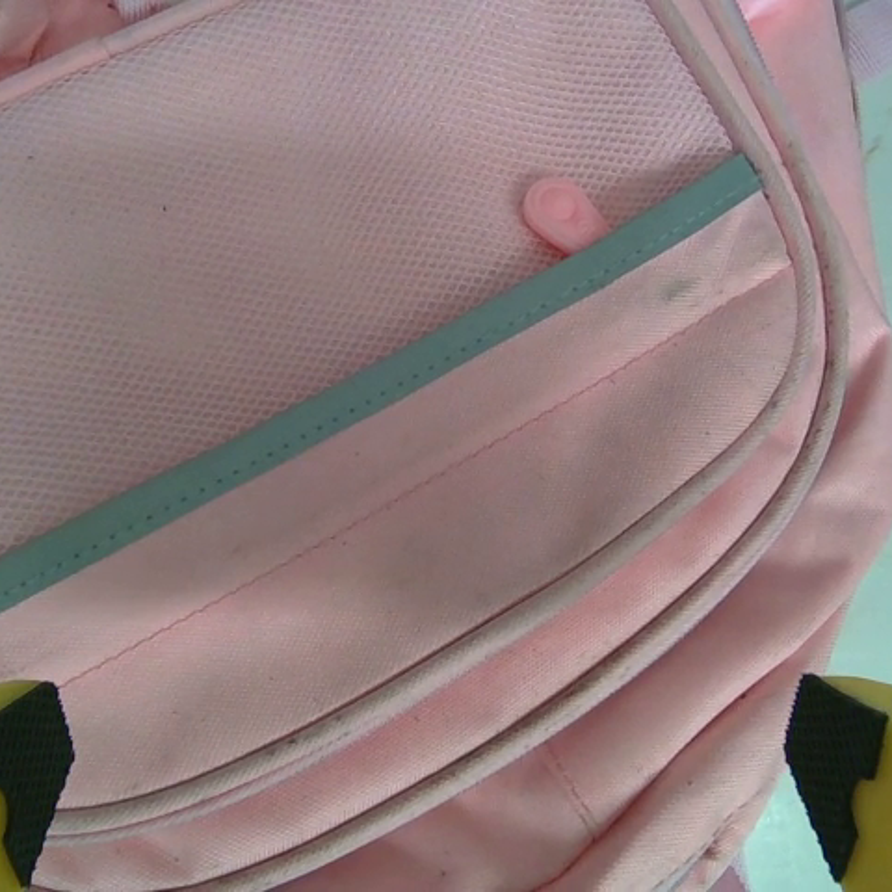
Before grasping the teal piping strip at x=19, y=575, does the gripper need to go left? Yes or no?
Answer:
Yes.
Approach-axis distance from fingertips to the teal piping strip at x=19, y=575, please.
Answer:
1.7 in.
